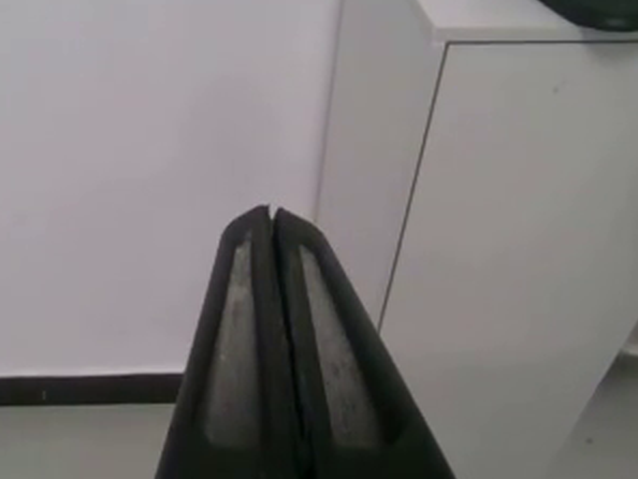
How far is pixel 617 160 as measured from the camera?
0.596m

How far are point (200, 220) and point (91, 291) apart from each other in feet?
0.687

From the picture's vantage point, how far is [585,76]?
0.533 m

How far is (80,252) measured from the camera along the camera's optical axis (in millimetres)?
942

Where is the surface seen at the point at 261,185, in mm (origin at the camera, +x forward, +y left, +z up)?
(920, 80, 70)

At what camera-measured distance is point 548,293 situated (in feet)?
2.280

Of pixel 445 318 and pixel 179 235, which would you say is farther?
pixel 179 235

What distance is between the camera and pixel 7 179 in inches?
33.18

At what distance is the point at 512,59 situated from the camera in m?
0.508

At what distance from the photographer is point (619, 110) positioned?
56.2 cm

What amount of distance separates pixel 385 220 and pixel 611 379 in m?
0.682

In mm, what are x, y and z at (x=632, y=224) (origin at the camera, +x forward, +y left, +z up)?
(653, -269, 12)

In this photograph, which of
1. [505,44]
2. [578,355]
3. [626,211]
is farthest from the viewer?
[578,355]

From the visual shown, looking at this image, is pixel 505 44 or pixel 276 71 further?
pixel 276 71

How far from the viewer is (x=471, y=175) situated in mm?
573

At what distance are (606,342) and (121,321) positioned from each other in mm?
663

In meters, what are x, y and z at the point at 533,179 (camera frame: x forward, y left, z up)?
(0.590, -0.168, 0.048)

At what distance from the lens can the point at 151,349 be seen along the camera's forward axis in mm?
1097

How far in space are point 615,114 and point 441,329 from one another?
0.251m

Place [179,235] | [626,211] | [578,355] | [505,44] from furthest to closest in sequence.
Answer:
[179,235], [578,355], [626,211], [505,44]

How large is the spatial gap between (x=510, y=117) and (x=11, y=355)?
0.861m

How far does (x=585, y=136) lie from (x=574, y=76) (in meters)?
0.060
